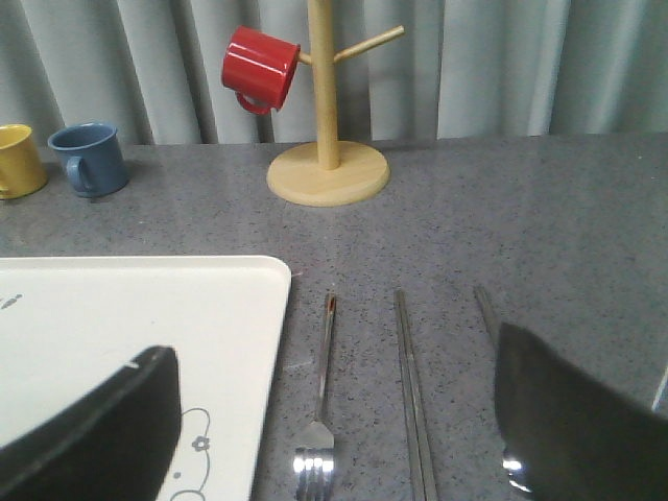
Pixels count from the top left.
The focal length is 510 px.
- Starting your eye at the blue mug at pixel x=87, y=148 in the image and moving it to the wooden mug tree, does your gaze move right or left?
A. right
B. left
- A.
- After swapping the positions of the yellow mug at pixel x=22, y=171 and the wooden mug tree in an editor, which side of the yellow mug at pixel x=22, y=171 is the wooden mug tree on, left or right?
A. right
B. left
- B.
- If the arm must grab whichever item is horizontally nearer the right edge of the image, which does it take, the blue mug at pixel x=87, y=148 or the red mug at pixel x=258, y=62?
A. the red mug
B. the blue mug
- A.
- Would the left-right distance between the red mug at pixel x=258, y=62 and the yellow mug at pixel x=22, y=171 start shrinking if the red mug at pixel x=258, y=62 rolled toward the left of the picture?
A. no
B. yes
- B.
